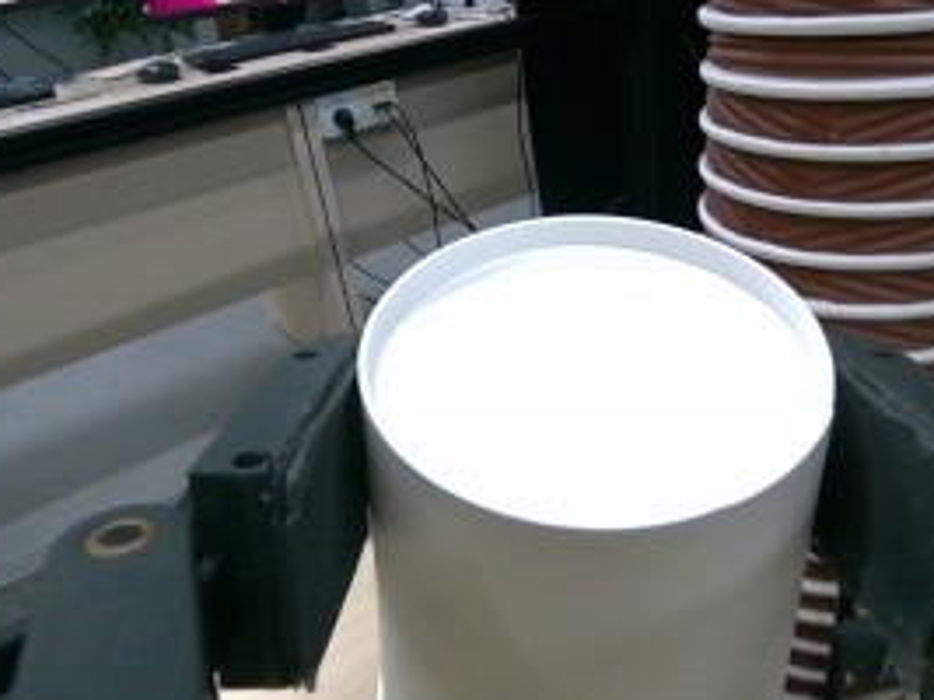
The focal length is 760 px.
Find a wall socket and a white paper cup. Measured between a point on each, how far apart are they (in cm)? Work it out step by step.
Wall socket: at (362, 110), depth ≈ 148.4 cm
White paper cup: at (599, 369), depth ≈ 8.8 cm
Offset in the image plane ≈ 53.8 cm
Depth offset = 148.4 − 8.8 = 139.6 cm
Straight-line distance = √(offset in the image plane² + depth offset²) = √(53.8² + 139.6²) = 149.6 cm
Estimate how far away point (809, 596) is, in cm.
24.0
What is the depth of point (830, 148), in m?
0.177
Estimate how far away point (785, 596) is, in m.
0.087
